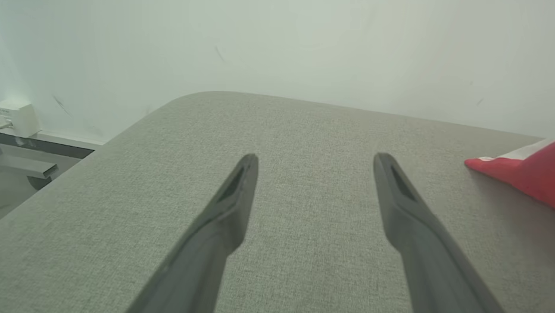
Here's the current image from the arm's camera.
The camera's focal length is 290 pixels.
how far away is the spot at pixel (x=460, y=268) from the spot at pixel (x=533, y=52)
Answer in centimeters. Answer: about 67.6 cm
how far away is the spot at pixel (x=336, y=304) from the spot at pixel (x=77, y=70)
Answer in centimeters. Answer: about 84.0 cm
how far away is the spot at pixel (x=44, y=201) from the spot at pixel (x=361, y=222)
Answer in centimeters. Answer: about 29.4 cm
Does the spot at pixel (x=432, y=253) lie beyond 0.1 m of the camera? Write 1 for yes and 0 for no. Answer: 0
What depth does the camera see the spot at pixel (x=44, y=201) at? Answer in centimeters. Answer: about 28.7 cm
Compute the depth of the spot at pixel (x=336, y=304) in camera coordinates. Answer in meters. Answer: about 0.191 m
